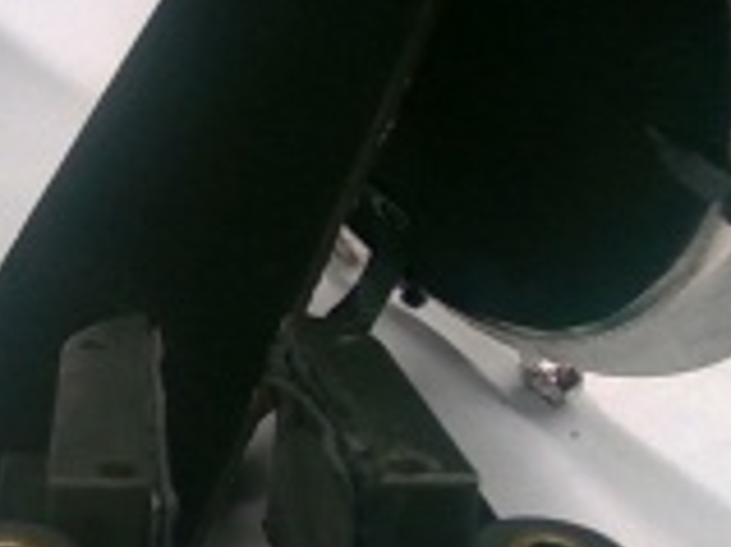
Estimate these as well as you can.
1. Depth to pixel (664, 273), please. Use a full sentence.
In this image, the depth of pixel (664, 273) is roughly 0.152 meters.
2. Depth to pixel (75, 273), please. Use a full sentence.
In this image, the depth of pixel (75, 273) is roughly 0.165 meters.
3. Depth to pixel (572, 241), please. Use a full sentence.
In this image, the depth of pixel (572, 241) is roughly 0.168 meters.
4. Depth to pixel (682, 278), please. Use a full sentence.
In this image, the depth of pixel (682, 278) is roughly 0.147 meters.
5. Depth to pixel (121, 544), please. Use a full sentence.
In this image, the depth of pixel (121, 544) is roughly 0.071 meters.
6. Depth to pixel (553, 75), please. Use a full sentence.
In this image, the depth of pixel (553, 75) is roughly 0.160 meters.
